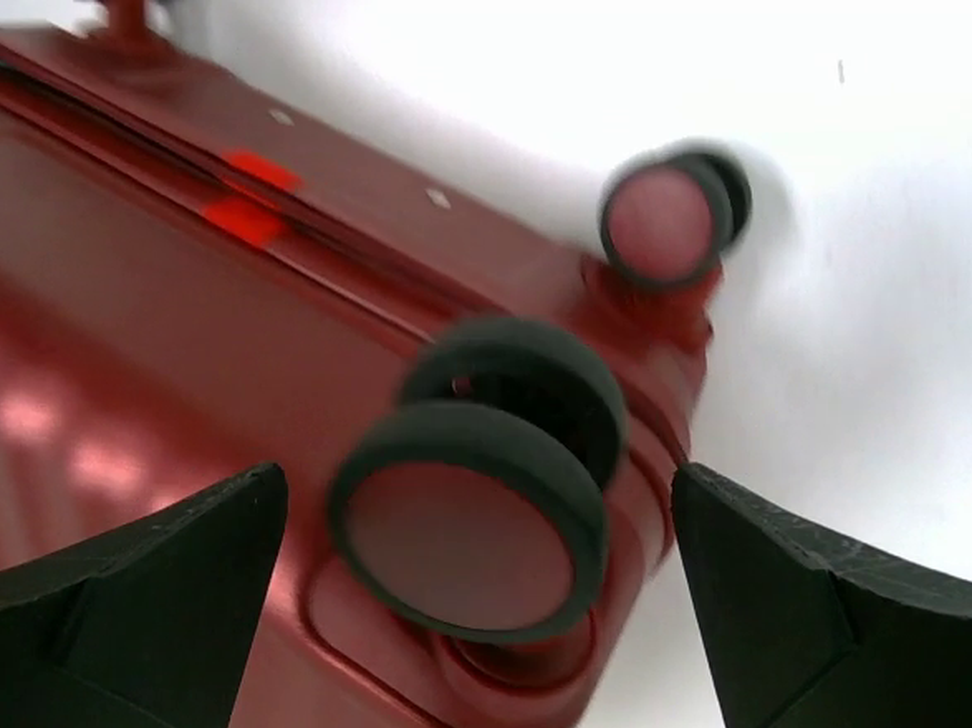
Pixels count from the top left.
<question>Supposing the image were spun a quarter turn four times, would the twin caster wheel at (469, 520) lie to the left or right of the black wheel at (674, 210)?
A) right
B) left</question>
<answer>B) left</answer>
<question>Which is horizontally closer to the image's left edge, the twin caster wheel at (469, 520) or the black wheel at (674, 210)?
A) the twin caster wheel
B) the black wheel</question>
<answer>A) the twin caster wheel</answer>
